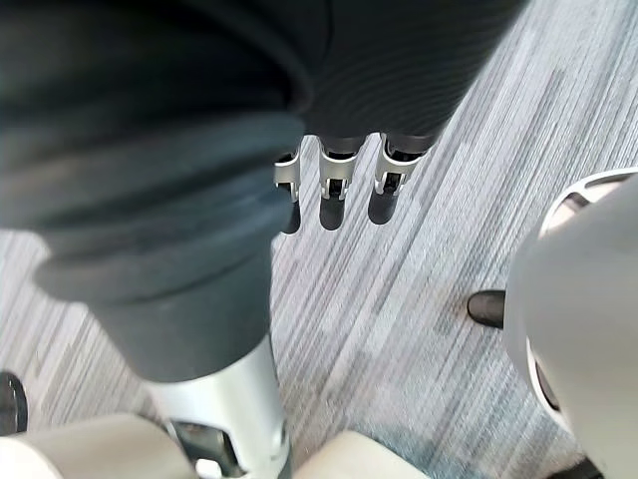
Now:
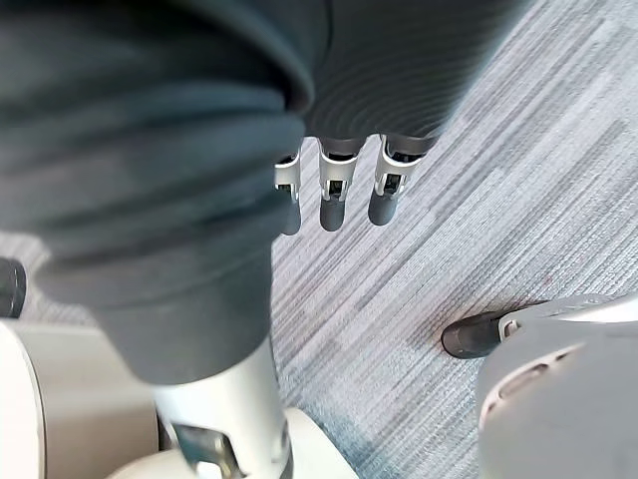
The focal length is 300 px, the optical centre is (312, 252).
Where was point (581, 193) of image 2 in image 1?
[548, 142]
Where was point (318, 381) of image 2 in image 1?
[360, 397]
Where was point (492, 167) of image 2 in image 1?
[458, 143]
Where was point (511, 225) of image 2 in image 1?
[495, 190]
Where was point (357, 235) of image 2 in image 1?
[352, 241]
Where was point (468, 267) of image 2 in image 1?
[468, 242]
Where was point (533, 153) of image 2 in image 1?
[491, 118]
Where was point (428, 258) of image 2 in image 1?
[427, 244]
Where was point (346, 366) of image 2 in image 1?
[383, 373]
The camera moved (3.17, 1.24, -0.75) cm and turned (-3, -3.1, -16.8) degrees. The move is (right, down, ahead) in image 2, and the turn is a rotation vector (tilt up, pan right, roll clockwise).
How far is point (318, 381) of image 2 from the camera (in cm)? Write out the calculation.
Match in image 1: (360, 397)
Lens distortion: small
Corrected for the turn = (360, 397) rotated by (3, 3.1, 16.8) degrees = (334, 389)
Disparity in x = 334 - 318 = 16 px
Pixels from centre = 334 - 312 = 22 px
Depth = (focal length · move right - pixels from centre · move ahead) / disparity = (300 · 3.17 - 22 · (-0.75)) / 16 = (951 - (-16.5)) / 16 = 967.5 / 16 = 60.5 cm
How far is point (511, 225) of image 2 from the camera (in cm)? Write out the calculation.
Match in image 1: (495, 190)
Lens distortion: small
Corrected for the turn = (495, 190) rotated by (3, 3.1, 16.8) degrees = (532, 232)
Disparity in x = 532 - 511 = 21 px
Pixels from centre = 532 - 312 = 220 px
Depth = (focal length · move right - pixels from centre · move ahead) / disparity = (300 · 3.17 - 220 · (-0.75)) / 21 = (951 - (-165)) / 21 = 1116 / 21 = 53.1 cm
